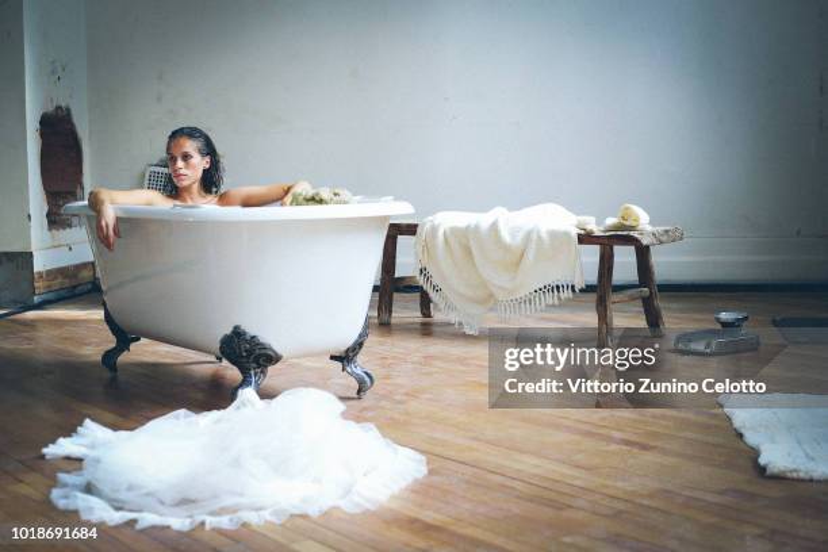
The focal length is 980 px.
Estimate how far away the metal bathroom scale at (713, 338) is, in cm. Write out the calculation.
Endpoints: (673, 348), (758, 336)
Actual size ≈ 29.7 cm
Size in pixels = √((758 - 673)² + (348 - 336)²) = 86 px
Depth = focal length × actual size / size in pixels = 980 × 29.7 / 86 = 338.4 cm
